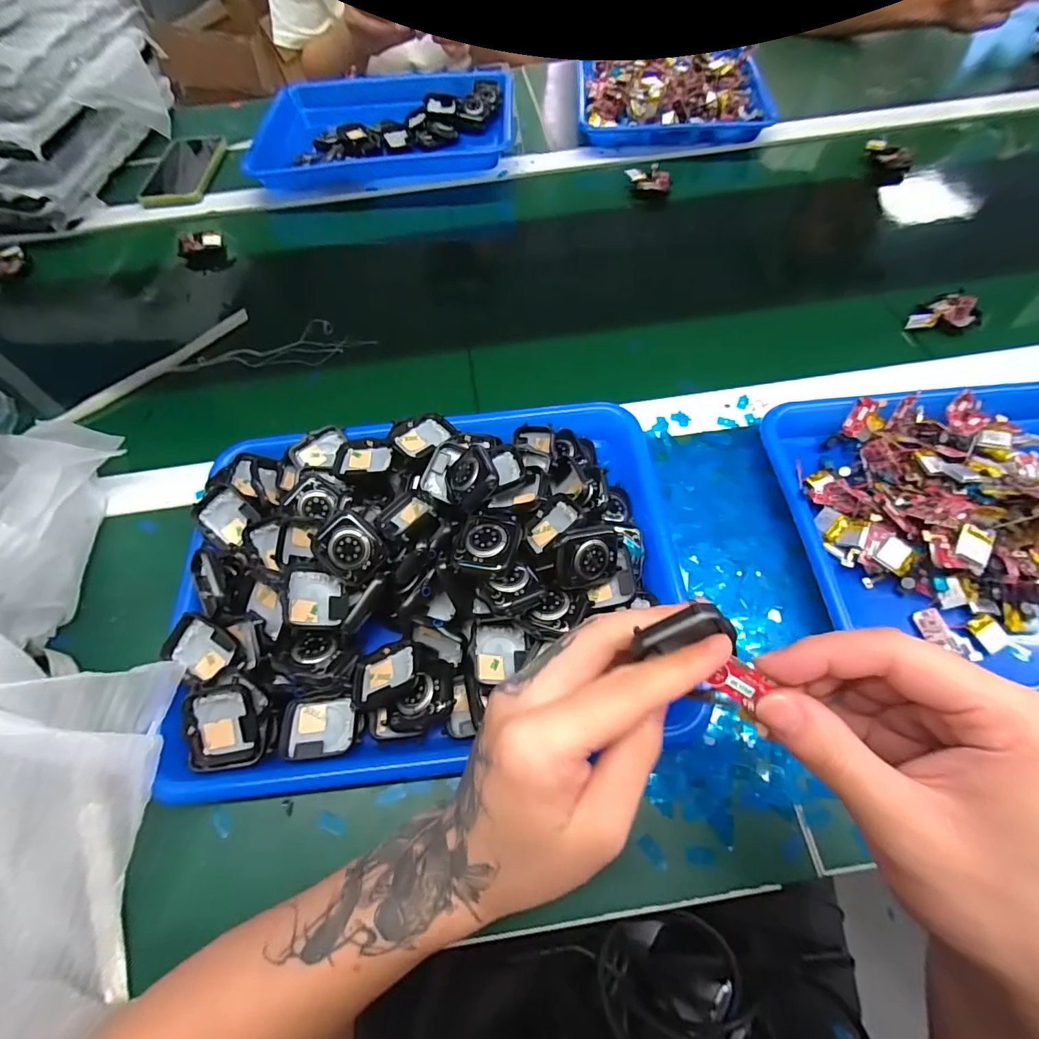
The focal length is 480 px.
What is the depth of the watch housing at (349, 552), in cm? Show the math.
Edge pixels: (326, 524), (375, 573)
True span ~ 4.3 cm
Span in the image = sqrt((375 - 326)**2 + (573 - 524)**2) = 69 px
Distance from the camera = focal length * true span / span in the image = 480 * 4.3 / 69 = 29.9 cm
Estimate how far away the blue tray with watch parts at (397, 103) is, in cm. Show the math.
Edge pixels: (250, 143), (514, 123)
True span ~ 36.1 cm
Span in the image = sqrt((514 - 250)**2 + (143 - 123)**2) = 265 px
Distance from the camera = focal length * true span / span in the image = 480 * 36.1 / 265 = 65.4 cm
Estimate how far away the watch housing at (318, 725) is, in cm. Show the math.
Edge pixels: (281, 728), (356, 728)
True span ~ 4.5 cm
Span in the image = 356 - 281 = 75 px
Distance from the camera = focal length * true span / span in the image = 480 * 4.5 / 75 = 28.8 cm
